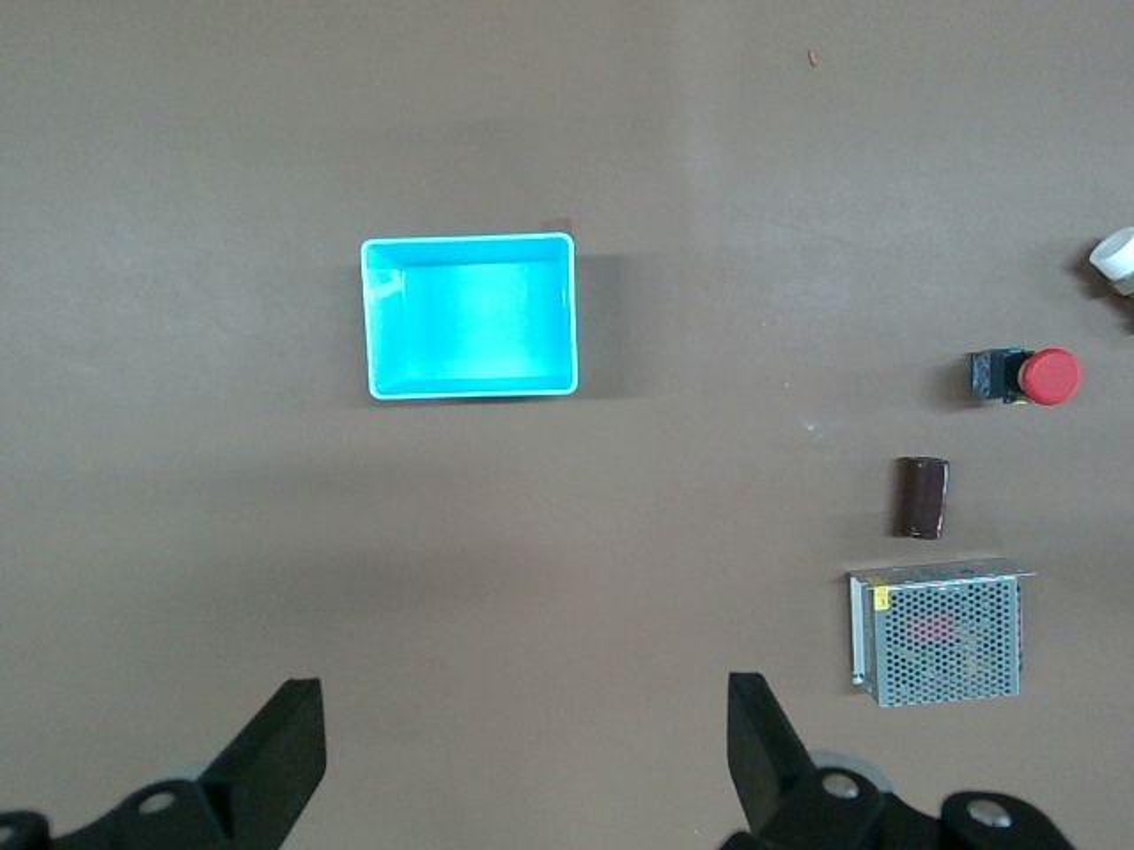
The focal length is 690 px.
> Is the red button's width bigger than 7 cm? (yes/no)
No
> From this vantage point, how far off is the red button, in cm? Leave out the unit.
45.8
